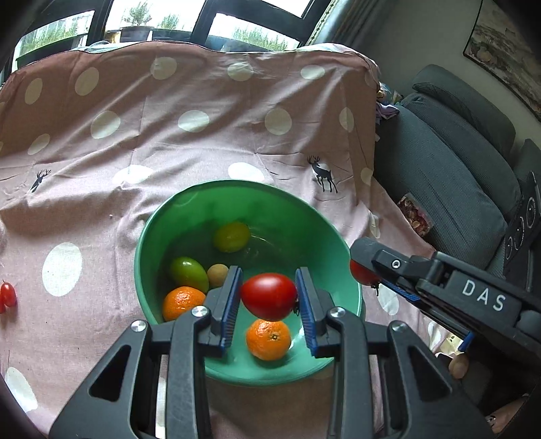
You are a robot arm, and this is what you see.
### From the camera, how far is the surface at x=307, y=162?
46.5 centimeters

### In terms of distance to the camera, which is greater: the yellow-green fruit @ x=232, y=237 or the orange @ x=268, y=339?
the yellow-green fruit

### Determine the distance from the small tan round fruit @ x=217, y=275 to the green oval fruit @ x=189, y=274.
3.1 centimeters

### I want to know how far the small tan round fruit @ x=217, y=275 is from the camera.
20.1 centimeters

### Tell which is farther away: the pink cloth @ x=202, y=148 or the green bowl @ x=324, y=232.
the pink cloth

### Please identify which of the green oval fruit @ x=189, y=274 and the red tomato @ x=269, y=296 is nearest the camera.
the red tomato

### How far away does the surface at x=393, y=140 sit from the point where this was shot?
56.8 centimeters

### What is the distance between the camera and the surface at x=385, y=329?
6.8 centimeters

